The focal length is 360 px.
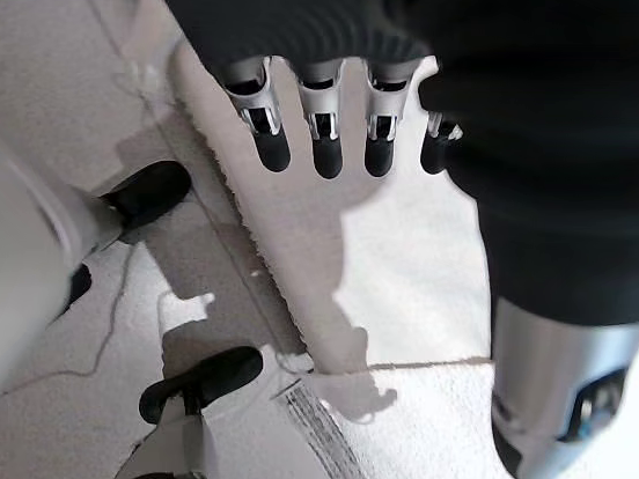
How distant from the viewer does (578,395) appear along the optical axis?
0.069m

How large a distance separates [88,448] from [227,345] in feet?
0.938

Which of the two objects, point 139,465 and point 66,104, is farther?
point 66,104

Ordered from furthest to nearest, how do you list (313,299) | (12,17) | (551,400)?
(12,17), (313,299), (551,400)

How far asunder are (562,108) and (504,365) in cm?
5.5

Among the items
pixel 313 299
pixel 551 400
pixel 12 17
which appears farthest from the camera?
pixel 12 17

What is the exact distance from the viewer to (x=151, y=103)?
0.600m

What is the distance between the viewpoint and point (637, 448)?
36.2 cm

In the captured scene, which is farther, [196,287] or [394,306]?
[196,287]

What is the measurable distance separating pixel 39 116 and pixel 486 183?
28.82 inches

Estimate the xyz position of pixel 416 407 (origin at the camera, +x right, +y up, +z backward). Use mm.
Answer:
(119, -207, -431)

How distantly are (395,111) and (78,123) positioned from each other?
24.20 inches

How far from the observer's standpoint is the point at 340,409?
0.460m

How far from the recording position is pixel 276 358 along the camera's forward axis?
595mm

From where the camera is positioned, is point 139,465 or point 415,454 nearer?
point 139,465

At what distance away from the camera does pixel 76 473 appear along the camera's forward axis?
598 mm

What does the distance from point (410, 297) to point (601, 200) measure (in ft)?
1.181

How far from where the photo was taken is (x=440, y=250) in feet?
1.235

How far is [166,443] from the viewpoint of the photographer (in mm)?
351

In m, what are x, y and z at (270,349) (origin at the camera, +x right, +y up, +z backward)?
(-0.084, -0.189, -0.610)

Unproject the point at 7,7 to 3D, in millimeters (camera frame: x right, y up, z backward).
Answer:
(-485, 361, -593)

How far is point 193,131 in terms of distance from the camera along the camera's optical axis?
1.968 feet

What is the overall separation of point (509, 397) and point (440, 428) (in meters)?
0.408
